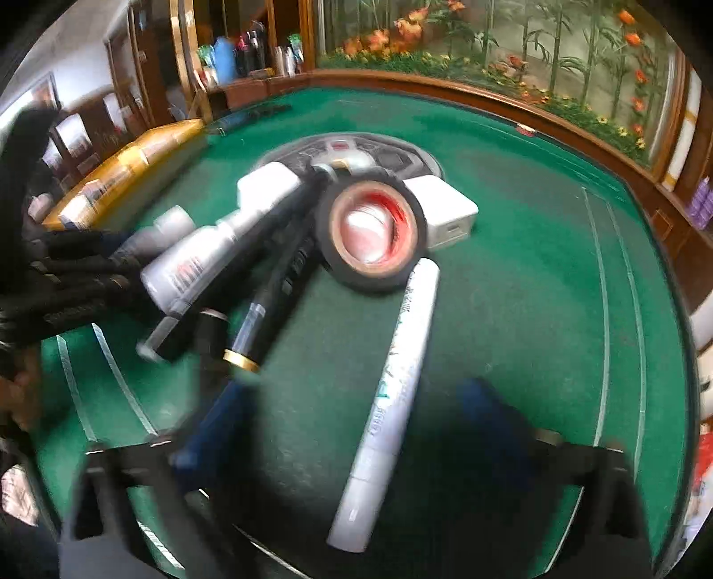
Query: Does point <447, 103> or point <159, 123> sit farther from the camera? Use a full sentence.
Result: Ranking point <447, 103> and point <159, 123> by depth, the farther comes out as point <159, 123>.
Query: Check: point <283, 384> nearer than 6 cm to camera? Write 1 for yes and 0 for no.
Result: 0
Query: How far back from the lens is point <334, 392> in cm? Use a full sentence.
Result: From where the picture was taken, point <334, 392> is about 11.7 cm away.
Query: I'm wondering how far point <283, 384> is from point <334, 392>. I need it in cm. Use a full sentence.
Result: The distance from point <334, 392> to point <283, 384> is 2.4 cm.
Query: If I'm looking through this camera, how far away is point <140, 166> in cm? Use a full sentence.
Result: The distance from the camera to point <140, 166> is 19.7 cm.
